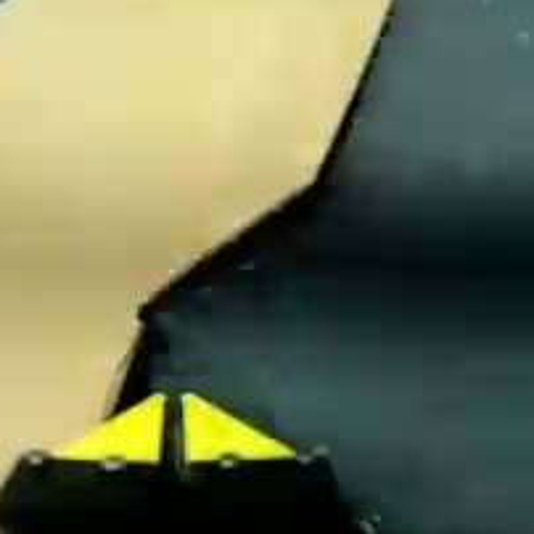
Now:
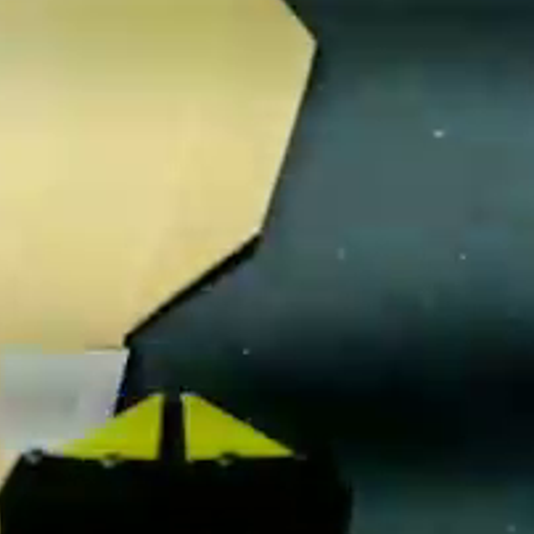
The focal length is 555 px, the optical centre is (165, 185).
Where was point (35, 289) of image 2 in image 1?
[77, 235]
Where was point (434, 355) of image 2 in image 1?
[526, 299]
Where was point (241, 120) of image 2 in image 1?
[311, 48]
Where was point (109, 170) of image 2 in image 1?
[168, 109]
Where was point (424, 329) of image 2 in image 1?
[513, 267]
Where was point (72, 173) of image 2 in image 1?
[130, 115]
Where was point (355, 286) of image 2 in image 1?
[433, 220]
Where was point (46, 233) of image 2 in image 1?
[95, 178]
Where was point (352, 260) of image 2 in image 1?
[430, 190]
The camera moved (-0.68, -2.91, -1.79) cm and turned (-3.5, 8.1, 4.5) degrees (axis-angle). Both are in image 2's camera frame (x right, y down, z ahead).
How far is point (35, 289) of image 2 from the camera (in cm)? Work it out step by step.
In image 1: (77, 235)
Lens distortion: small
Corrected for the turn = (77, 235) rotated by (3.5, -8.1, -4.5) degrees = (-2, 212)
Parallax in y = 212 - 289 = -77 px
Pixels from centre = 212 - 185 = 27 px
Depth = (focal length × move down - pixels from centre × move ahead) / parallax = (555 × (-2.91) - 27 × (-1.79)) / (-77) = (-1615.05 - (-48.33)) / (-77) = -1566.72 / (-77) = 20.3 cm
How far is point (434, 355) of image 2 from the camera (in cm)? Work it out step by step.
In image 1: (526, 299)
Lens distortion: too large to triangulate
Depth by eye ≈ 11.6 cm
